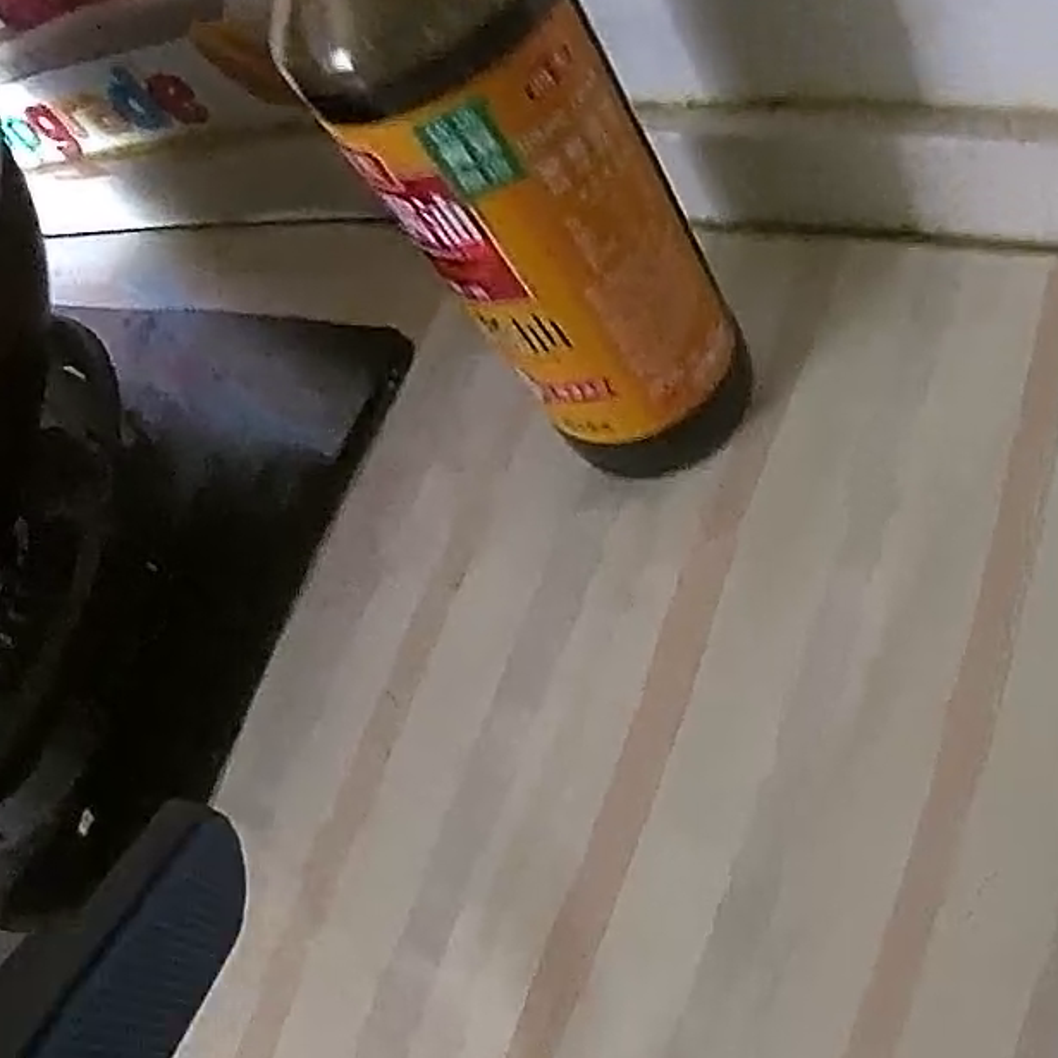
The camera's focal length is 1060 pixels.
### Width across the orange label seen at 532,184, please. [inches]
About 2.2 in, judging by the image.

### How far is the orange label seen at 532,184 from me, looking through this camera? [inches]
The camera is 8.6 in from the orange label seen at 532,184.

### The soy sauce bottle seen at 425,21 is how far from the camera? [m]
Depth: 0.188 m.

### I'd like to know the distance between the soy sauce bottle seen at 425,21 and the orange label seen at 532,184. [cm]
I get 4.4 cm.

